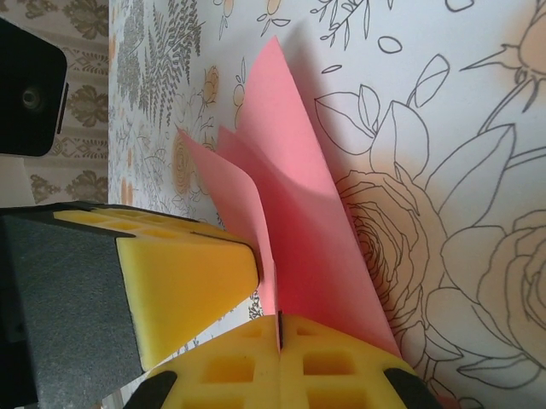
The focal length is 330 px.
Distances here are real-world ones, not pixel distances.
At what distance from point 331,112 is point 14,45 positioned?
0.347ft

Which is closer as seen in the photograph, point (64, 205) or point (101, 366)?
point (101, 366)

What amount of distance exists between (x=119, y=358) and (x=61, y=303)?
2.1 centimetres

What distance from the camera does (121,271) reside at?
8.4 cm

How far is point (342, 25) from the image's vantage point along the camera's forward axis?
0.087 metres

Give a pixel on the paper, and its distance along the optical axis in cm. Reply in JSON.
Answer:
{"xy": [299, 221], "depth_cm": 9.4}

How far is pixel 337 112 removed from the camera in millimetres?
89

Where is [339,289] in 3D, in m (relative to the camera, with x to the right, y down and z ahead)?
(0.016, 0.022, 0.085)

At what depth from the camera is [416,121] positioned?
0.227ft

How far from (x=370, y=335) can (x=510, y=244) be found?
37 mm

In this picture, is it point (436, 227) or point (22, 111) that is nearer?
point (436, 227)

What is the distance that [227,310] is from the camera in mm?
97

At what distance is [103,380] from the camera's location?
0.085 metres

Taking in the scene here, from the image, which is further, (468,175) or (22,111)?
(22,111)

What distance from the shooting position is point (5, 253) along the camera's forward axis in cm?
8.7

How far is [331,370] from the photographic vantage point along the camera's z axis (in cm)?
7.2

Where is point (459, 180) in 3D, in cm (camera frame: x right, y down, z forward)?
(3.4, -0.5, 6.2)

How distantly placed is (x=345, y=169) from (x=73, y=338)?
8.4 centimetres
